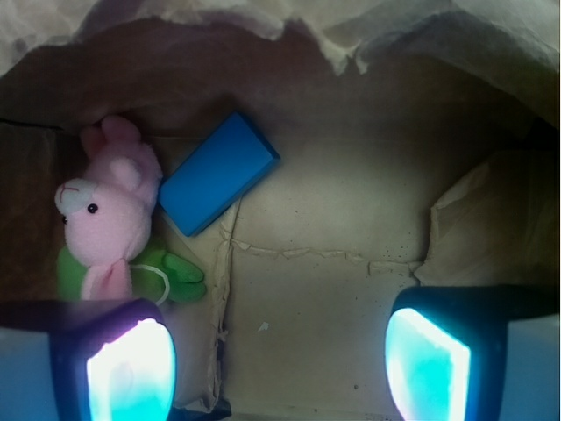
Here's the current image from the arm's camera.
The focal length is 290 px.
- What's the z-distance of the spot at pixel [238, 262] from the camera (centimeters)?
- 19.0 cm
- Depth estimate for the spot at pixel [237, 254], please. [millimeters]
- 190 mm
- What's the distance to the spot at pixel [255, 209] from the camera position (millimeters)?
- 186 mm
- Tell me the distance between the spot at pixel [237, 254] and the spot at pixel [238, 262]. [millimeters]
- 5 mm
